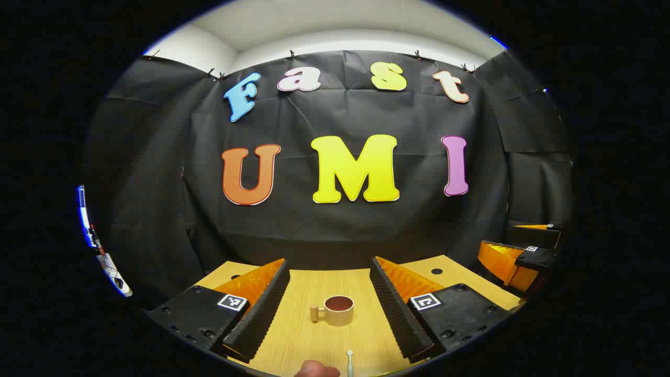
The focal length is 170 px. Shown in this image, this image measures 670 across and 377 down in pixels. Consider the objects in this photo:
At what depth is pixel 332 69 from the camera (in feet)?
2.148

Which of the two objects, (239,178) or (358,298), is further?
(239,178)

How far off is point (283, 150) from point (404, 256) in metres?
0.729

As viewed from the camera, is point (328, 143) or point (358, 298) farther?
point (328, 143)

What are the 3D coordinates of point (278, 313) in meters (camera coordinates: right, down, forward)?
(-0.156, 0.394, 0.336)

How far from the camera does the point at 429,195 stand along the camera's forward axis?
60.9cm

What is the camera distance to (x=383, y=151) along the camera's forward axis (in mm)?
624

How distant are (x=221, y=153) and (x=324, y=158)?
49.8cm

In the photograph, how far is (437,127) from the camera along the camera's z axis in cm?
59.5

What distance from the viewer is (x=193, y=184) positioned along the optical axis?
1.893ft

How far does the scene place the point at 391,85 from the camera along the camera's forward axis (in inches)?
24.56

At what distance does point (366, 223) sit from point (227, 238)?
0.611 metres

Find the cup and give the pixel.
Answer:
(338, 310)

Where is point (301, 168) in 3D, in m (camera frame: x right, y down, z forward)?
(-0.128, -0.104, 0.648)

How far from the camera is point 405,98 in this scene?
62.6 cm

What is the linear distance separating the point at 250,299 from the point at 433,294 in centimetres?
10.6

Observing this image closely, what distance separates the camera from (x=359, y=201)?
63.9 cm
